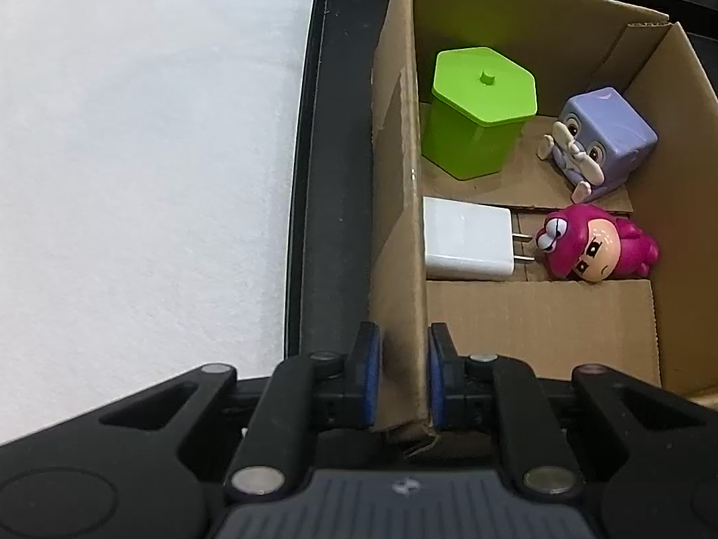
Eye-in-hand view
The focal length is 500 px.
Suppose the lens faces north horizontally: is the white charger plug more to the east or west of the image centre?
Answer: east
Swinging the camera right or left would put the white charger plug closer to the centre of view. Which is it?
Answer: right
